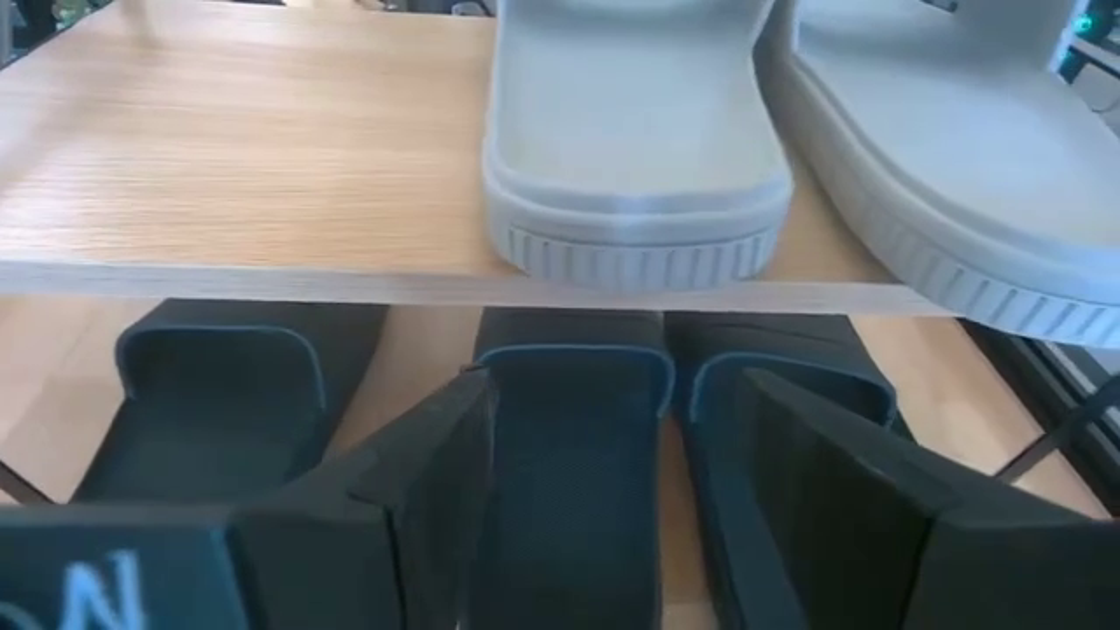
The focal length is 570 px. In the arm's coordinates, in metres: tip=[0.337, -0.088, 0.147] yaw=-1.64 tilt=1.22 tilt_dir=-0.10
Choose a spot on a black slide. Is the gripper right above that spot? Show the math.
Black slide: pixel (566, 576)
Spot straight below the gripper: (608, 452)
Offset right in the picture ≈ 0.001 m
Offset up in the picture ≈ 0.028 m, ignoring height (the point only appears below the landing spot because of the viewpoint)
Picture right, in the arm's axes = (cos(yaw), sin(yaw)) = (cos(-1.64), sin(-1.64)) = (-0.069, -0.998)
Picture up, in the arm's axes = (-sin(yaw), cos(yaw)) = (0.998, -0.069)
Move = offset right * picture right + offset up * picture up = 0.001 * (-0.069, -0.998) + 0.028 * (0.998, -0.069) = (0.028, -0.003) m
New position = tip + move = (0.337, -0.088) + (0.028, -0.003) = (0.365, -0.091) m
Distance to move = sqrt(0.028^2 + (-0.003)^2) = 0.028 m
Lined up (within 0.02 m)? 0.028 >= 0.02, so no
